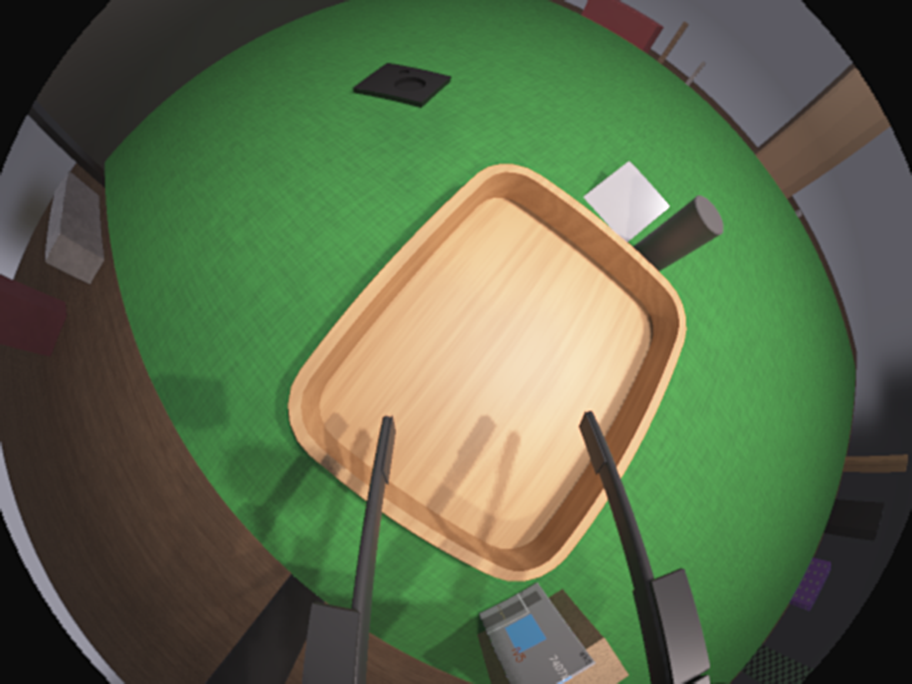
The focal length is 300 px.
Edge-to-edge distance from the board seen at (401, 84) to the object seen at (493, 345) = 12.6 cm
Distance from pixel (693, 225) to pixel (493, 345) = 15.8 cm
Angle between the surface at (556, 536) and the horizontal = 90 degrees
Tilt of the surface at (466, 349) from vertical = 90 degrees
